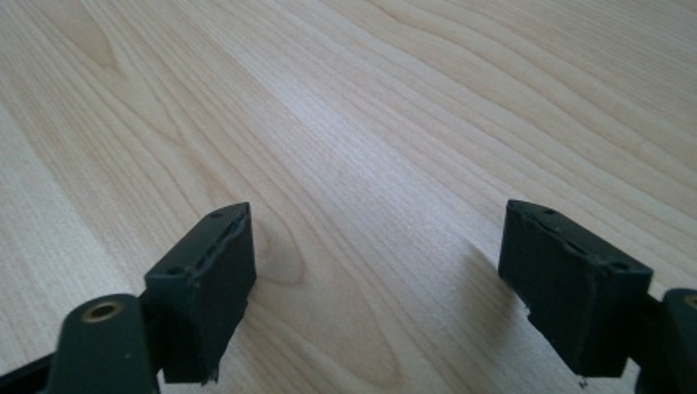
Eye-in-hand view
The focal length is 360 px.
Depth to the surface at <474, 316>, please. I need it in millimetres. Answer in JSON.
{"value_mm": 100}
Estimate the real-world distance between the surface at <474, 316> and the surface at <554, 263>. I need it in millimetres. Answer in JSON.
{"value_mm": 37}
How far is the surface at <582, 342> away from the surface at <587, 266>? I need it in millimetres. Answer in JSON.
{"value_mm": 14}
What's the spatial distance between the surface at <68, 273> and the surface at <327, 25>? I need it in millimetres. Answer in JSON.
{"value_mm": 134}
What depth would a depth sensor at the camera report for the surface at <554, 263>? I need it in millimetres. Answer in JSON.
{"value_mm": 70}
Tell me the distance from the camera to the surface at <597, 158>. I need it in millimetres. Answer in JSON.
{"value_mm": 127}
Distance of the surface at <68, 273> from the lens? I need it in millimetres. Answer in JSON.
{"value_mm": 103}
